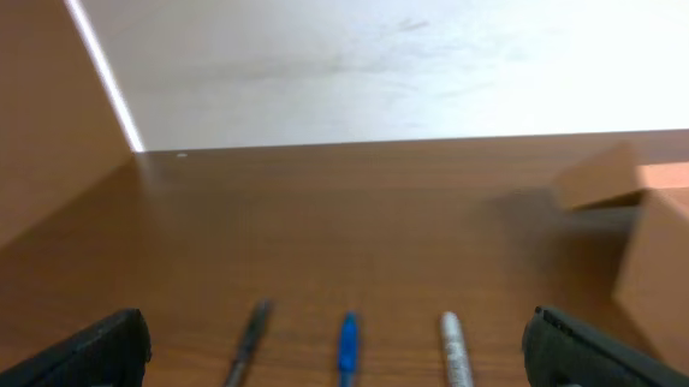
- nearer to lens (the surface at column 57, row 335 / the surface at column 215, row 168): the surface at column 57, row 335
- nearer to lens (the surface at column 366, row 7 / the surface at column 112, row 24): the surface at column 366, row 7
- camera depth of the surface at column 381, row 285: 14 in
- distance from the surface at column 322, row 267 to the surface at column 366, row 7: 15 in
